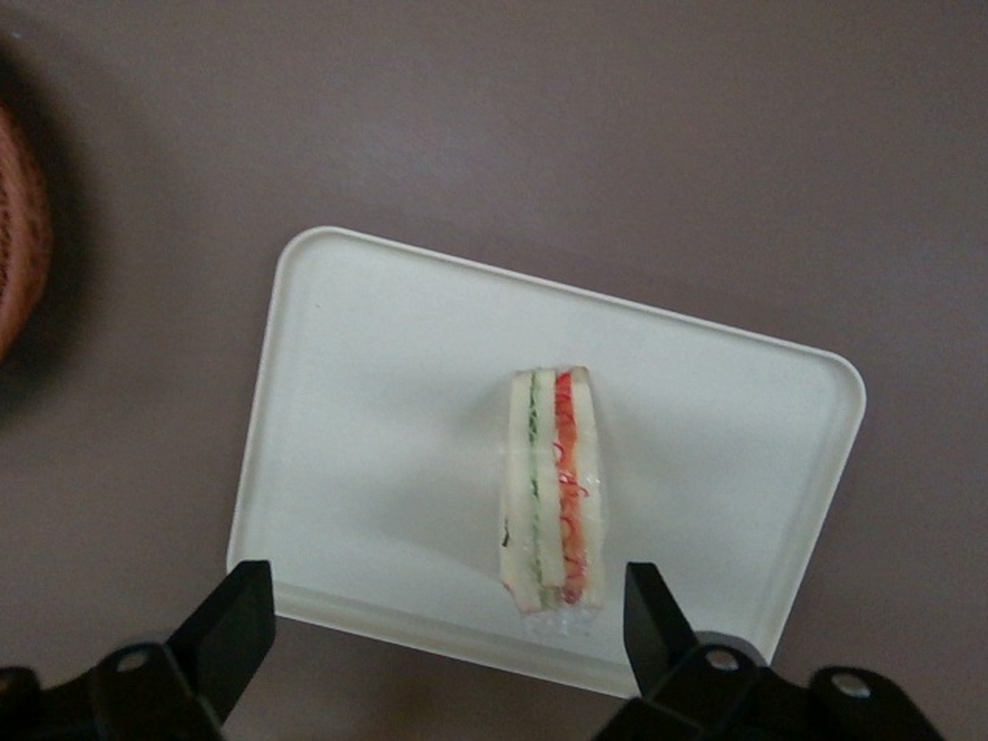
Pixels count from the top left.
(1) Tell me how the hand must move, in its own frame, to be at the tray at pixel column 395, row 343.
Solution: left by 2.1 inches, then up by 1.5 inches, then forward by 9.1 inches
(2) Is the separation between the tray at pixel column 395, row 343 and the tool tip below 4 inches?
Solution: no
